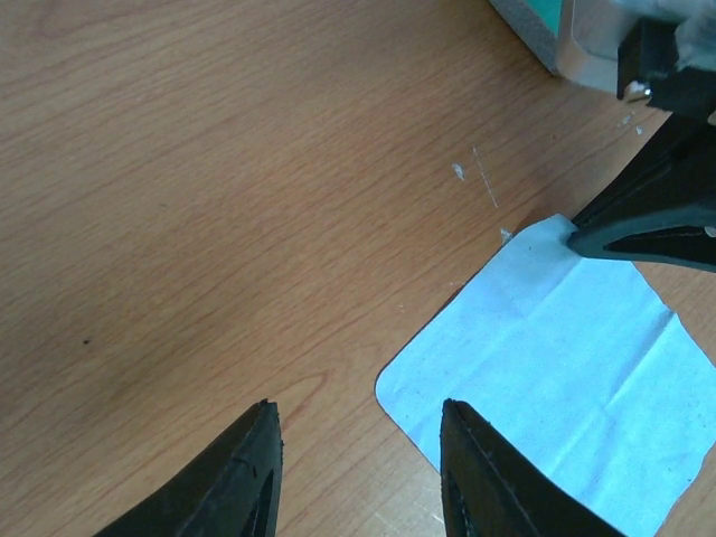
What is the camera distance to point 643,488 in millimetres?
194

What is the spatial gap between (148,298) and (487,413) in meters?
0.14

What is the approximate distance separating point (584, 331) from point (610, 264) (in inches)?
1.41

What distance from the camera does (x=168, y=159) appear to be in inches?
6.49

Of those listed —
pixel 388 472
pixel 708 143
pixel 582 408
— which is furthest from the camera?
pixel 582 408

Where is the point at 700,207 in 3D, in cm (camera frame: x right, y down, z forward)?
(10.2, -1.8, 12.7)

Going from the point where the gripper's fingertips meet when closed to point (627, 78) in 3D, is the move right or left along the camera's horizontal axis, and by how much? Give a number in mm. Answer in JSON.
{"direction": "right", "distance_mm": 60}

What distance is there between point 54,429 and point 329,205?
0.408 feet

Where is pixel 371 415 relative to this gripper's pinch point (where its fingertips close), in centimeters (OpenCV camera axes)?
(0.6, 2.2, 7.5)

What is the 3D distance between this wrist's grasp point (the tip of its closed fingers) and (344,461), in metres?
0.08

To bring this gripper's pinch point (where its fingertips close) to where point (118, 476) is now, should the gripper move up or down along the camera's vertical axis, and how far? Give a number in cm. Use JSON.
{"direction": "down", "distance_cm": 3.5}

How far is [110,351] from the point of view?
0.497ft

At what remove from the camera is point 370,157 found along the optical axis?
185mm

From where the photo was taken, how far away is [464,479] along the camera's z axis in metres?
0.08

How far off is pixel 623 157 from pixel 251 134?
0.595 feet

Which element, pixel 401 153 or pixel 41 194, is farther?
pixel 401 153

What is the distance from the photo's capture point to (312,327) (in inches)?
6.67

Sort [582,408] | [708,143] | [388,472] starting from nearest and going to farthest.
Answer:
1. [708,143]
2. [388,472]
3. [582,408]

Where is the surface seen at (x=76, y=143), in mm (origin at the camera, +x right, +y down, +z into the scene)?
(-101, -46, 158)

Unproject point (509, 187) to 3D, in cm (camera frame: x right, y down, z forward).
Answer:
(7.1, -3.8, 19.9)

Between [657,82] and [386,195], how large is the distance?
10.4 cm

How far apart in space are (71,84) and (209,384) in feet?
0.40

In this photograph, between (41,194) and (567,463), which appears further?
(567,463)

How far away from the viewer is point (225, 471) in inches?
2.53

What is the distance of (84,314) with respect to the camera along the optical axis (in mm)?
151

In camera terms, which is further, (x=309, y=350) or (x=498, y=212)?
(x=498, y=212)

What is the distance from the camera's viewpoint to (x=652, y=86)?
9.7 cm
